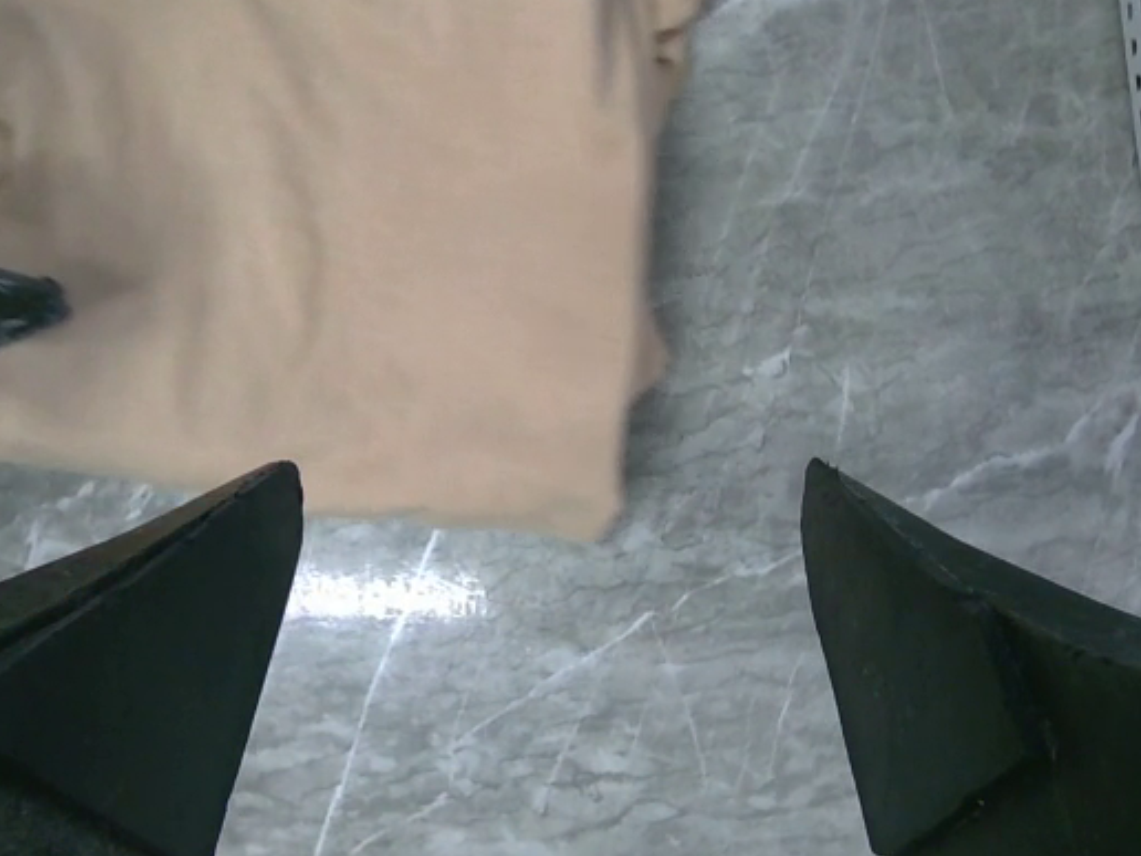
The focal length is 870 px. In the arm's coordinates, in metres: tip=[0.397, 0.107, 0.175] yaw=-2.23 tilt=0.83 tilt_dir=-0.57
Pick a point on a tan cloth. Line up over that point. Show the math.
Tan cloth: at (317, 138)
Going straight down, the gripper lands at: (603, 413)
Offset right in the picture ≈ -0.096 m
Offset up in the picture ≈ 0.091 m
Picture right, in the arm's axes = (cos(yaw), sin(yaw)) = (cos(-2.23), sin(-2.23)) = (-0.612, -0.790)
Picture up, in the arm's axes = (-sin(yaw), cos(yaw)) = (0.790, -0.612)
Move = offset right × picture right + offset up × picture up = -0.096 × (-0.612, -0.790) + 0.091 × (0.790, -0.612) = (0.131, 0.020) m
Goal = tip + move = (0.397, 0.107) + (0.131, 0.020) = (0.528, 0.127) m
Length of the move = √(0.131² + 0.020²) = 0.133 m
Lined up before the move (within 0.02 m)? 0.133 ≥ 0.02, so no
